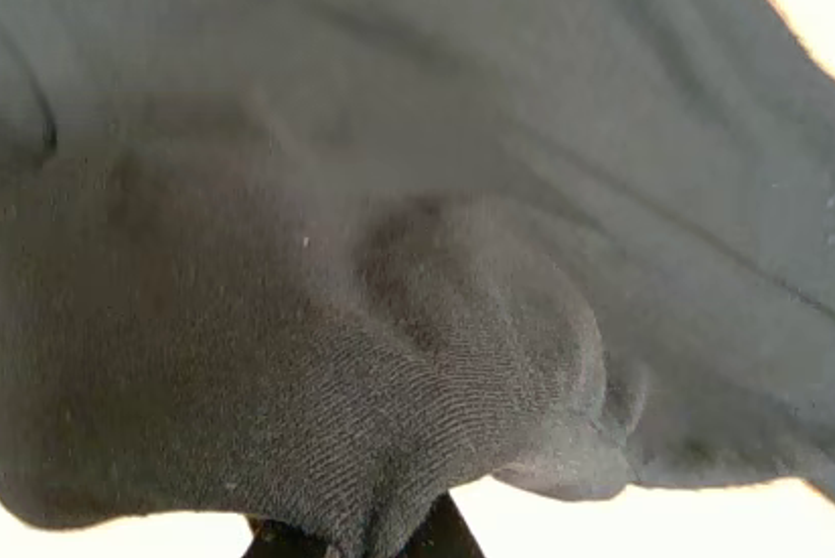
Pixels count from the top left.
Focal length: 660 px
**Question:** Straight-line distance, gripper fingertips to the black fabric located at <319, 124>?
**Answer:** 8.5 in

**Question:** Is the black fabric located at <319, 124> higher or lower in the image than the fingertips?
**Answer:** higher

